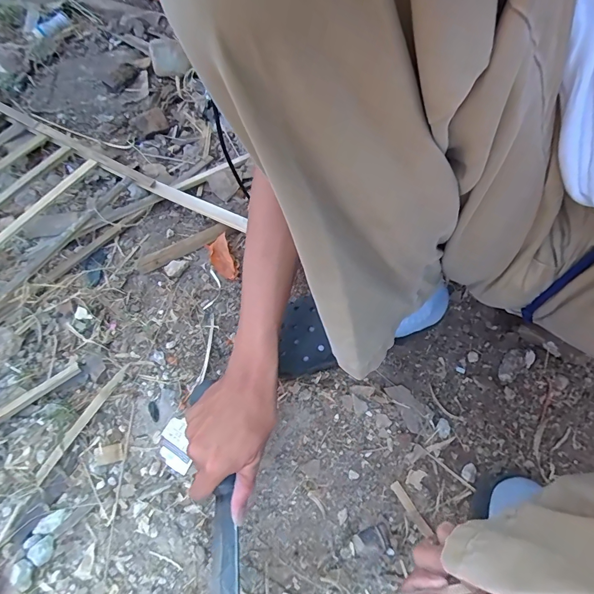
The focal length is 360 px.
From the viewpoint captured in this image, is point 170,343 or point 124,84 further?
point 124,84

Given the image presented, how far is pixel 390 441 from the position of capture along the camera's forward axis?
1.588ft

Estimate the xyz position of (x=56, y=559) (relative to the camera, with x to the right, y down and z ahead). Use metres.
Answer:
(-0.273, 0.298, 0.412)

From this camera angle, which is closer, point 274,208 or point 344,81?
point 344,81

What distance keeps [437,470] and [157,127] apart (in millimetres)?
788

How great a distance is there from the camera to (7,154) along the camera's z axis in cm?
66.1

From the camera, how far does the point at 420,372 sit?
535 mm

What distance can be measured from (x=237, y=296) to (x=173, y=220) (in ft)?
0.670

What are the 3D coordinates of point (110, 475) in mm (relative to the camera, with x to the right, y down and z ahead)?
(-234, 224, 455)

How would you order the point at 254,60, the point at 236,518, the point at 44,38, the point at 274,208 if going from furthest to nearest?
the point at 44,38, the point at 274,208, the point at 236,518, the point at 254,60

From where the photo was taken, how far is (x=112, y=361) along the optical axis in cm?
50.3

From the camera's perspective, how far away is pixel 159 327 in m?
0.542

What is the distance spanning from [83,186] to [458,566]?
771 mm

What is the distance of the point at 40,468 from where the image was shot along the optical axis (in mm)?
440

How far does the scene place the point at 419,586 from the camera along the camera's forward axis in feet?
0.999

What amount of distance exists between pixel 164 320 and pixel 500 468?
1.668 ft

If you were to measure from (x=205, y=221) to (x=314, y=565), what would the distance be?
0.539m

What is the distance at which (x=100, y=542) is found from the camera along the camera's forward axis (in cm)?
42.4

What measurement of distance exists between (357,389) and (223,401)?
20.0 cm

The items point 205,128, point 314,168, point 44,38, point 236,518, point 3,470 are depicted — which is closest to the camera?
point 314,168

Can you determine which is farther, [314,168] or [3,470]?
[3,470]

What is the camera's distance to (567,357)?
520mm

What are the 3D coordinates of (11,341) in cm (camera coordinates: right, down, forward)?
(-40.8, 6.4, 51.9)
